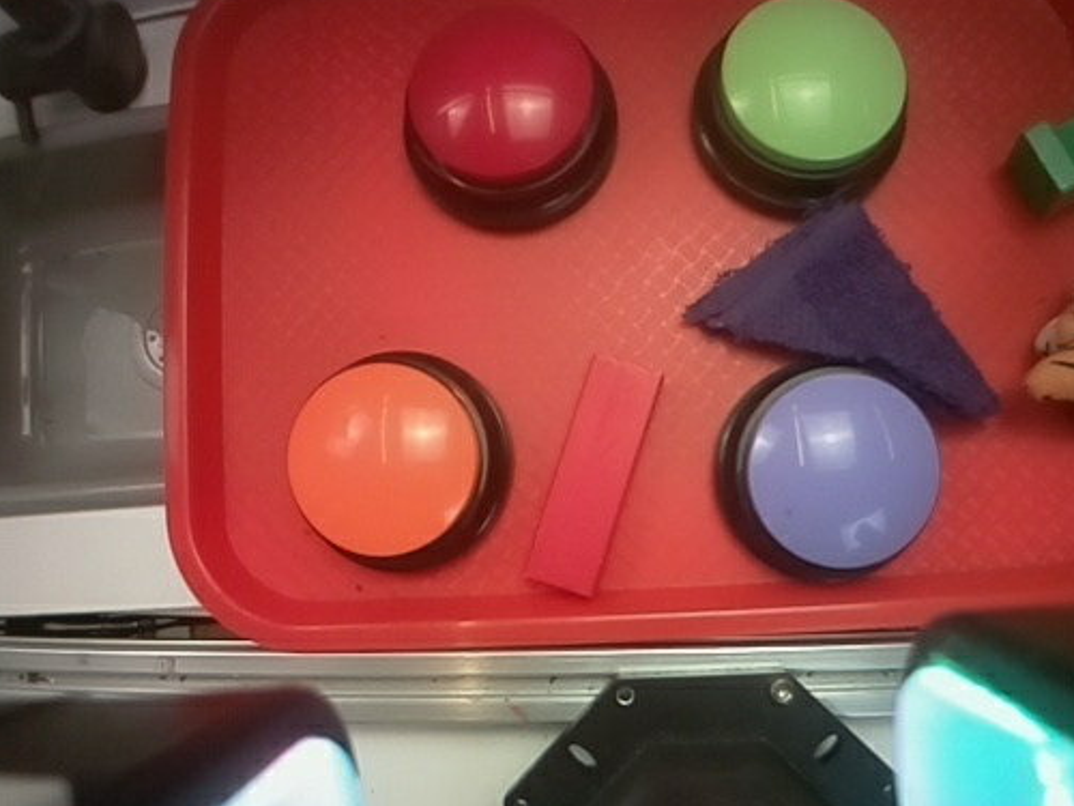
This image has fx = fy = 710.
1. Looking at this photo directly, which side of the picture is the purple cloth seen at [828, 293] on, right or left?
Right
2. If the camera were level and pointing due south, would the red tray seen at [316, 261] be toward the east or west?
East
